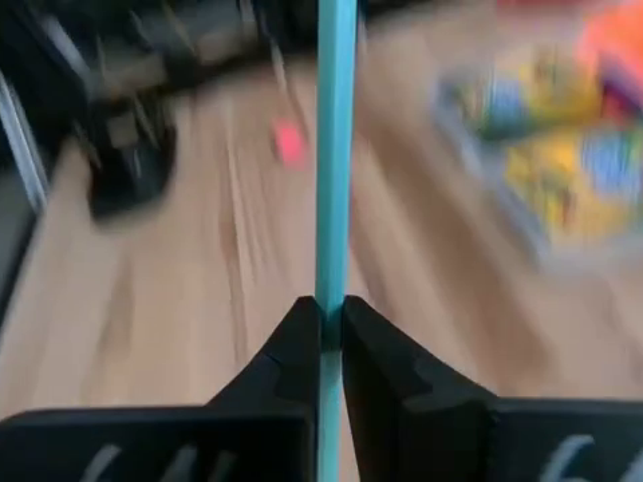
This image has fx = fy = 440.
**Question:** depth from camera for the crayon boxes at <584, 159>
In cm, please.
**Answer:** 29

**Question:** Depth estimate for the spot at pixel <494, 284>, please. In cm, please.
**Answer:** 28

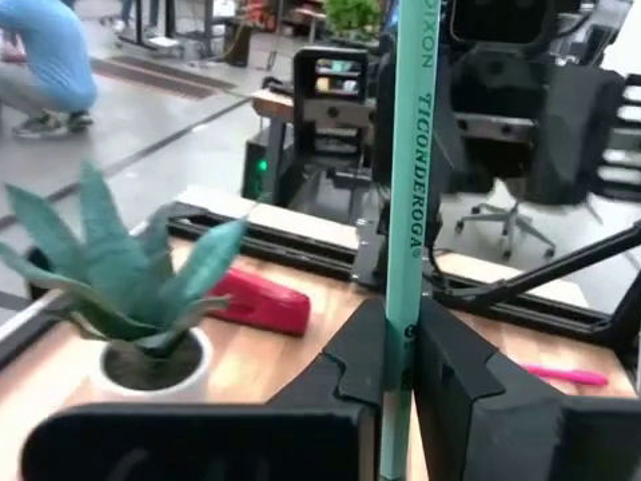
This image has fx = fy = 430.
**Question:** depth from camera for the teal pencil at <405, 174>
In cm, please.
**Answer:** 8

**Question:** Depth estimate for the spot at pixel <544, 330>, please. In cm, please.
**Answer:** 64

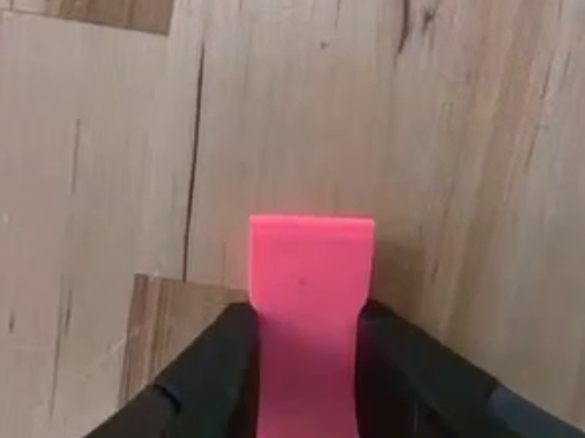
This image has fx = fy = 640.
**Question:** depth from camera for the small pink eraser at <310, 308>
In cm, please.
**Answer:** 10

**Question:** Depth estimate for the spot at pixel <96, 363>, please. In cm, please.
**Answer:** 11

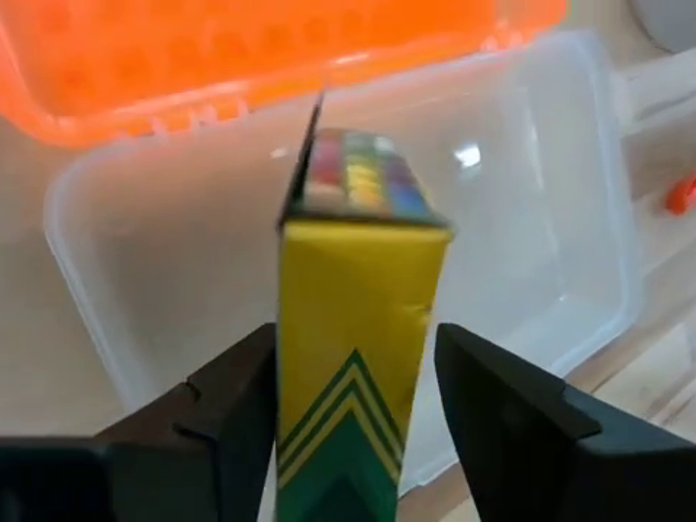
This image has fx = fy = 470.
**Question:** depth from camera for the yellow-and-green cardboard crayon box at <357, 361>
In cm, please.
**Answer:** 8

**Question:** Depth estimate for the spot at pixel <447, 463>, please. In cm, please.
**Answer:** 22

